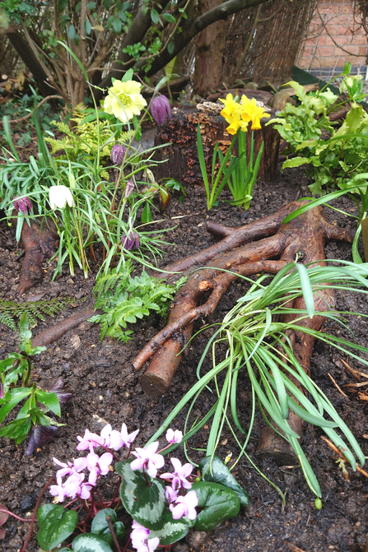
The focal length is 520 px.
Kindly provide the distance between the tree root at 217,280 and the spot at 73,418. Report lengths in centimetres. Reply in plain English.
32.9 centimetres or so.

In this picture, how far from the camera is the tree root at 217,280 (centimetres)? Reply in plain English.
I'd say 90.3 centimetres.

distance from camera to the spot at 207,211 (centimetres)? Reply in plain English.
119.2 centimetres or so.

quick check: the spot at 82,275 or the spot at 73,418 closer to cam? Reply in plain English.
That's the spot at 73,418.

Along the viewing direction, how far away is the spot at 208,122 (centimetres)? Reply in plain English.
It's 117.4 centimetres away.

